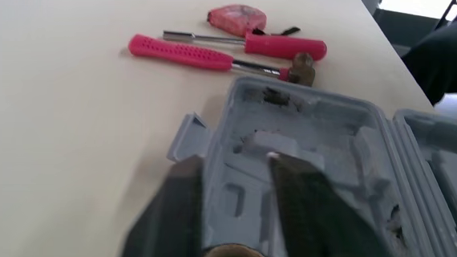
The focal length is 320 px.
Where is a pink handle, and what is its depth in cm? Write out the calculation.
Location: (142, 46)
Endpoints: (129, 43), (230, 64)
Span in the image = √((230 - 129)² + (64 - 43)²) = 103 px
Physical span ≈ 10.0 cm
Distance from the camera = focal length × physical span / span in the image = 320 × 10.0 / 103 = 31.1 cm
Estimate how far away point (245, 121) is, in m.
0.23
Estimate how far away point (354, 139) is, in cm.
22.2
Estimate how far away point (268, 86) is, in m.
0.25
